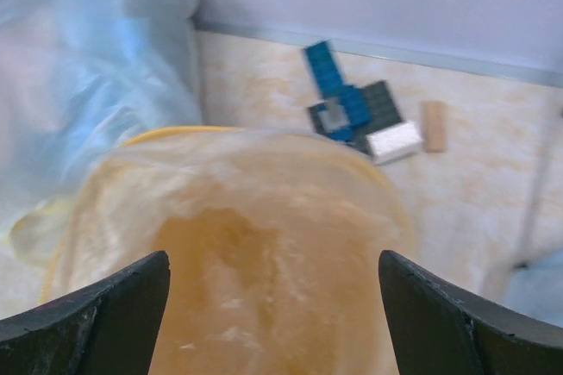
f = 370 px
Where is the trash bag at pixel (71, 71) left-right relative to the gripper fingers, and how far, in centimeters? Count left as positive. +25.7
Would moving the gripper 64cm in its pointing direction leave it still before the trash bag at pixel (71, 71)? No
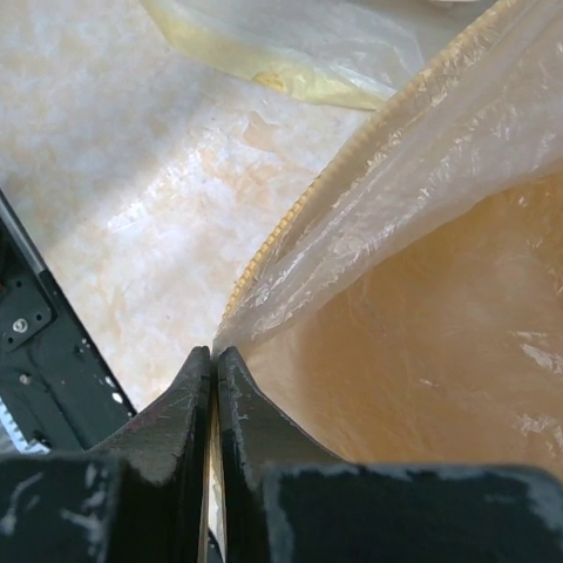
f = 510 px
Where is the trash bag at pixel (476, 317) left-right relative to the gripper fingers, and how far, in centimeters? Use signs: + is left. -13.8
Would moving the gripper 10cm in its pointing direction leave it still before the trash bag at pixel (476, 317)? No
